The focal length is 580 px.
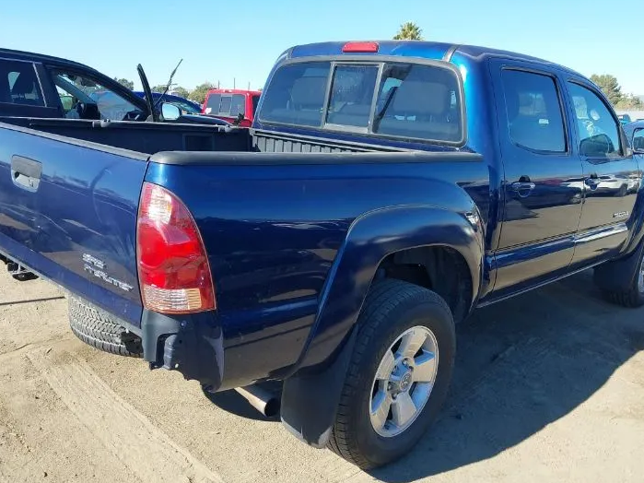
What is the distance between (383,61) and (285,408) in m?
2.16

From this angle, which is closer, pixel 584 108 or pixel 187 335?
pixel 187 335

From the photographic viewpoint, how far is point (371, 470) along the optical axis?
2.67 m

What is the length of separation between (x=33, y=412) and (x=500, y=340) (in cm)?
302

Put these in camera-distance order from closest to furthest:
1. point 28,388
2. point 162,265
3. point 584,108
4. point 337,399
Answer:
point 162,265, point 337,399, point 28,388, point 584,108

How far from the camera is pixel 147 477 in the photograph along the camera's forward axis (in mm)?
2477

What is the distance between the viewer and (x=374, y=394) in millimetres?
2634

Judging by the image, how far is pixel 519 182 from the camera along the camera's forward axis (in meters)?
3.24

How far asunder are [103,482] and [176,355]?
90 centimetres

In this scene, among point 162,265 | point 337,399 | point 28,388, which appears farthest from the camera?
point 28,388

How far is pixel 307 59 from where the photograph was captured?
4030mm

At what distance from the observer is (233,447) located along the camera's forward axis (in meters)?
2.73

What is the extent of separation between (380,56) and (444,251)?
1.34 m

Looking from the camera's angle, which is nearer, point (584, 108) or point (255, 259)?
point (255, 259)

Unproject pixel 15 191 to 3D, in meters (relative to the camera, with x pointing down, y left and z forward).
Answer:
(-0.22, 1.33, 2.50)

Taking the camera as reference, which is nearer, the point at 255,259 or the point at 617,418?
the point at 255,259

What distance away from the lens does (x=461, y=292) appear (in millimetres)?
3093

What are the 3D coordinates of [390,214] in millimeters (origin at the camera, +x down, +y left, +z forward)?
(-114, -286, 2425)

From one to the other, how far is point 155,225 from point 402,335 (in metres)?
1.25

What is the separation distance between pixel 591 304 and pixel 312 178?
3.95m

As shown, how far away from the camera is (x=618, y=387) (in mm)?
3625

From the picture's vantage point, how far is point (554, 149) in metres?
3.66

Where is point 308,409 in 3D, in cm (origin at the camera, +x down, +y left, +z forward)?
(69, 6, 239)
